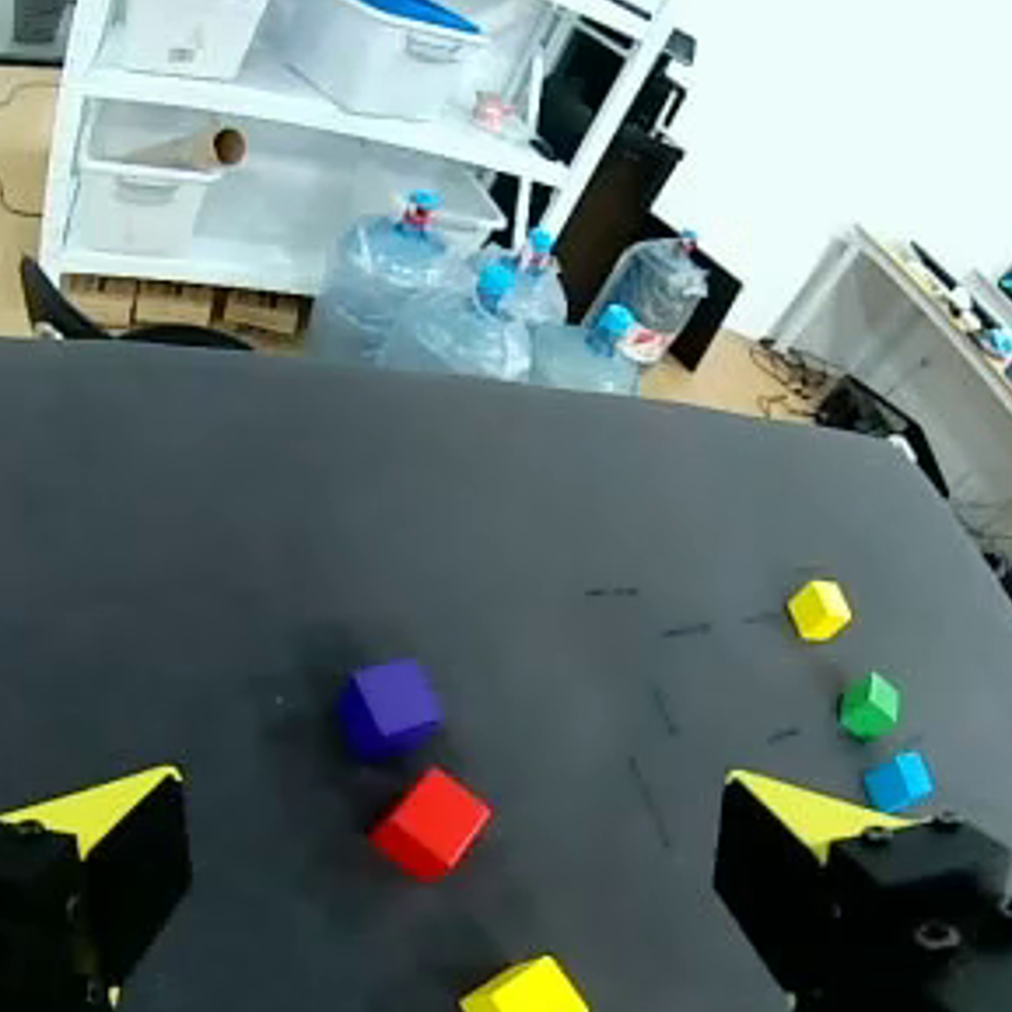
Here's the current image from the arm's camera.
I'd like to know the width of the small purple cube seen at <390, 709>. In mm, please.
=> 39 millimetres
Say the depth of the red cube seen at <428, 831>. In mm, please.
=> 256 millimetres
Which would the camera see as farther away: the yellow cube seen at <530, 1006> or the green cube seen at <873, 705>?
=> the green cube
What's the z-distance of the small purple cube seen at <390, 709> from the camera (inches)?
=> 11.2 inches
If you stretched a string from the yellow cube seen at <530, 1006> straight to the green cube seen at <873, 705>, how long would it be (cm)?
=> 31.8 centimetres
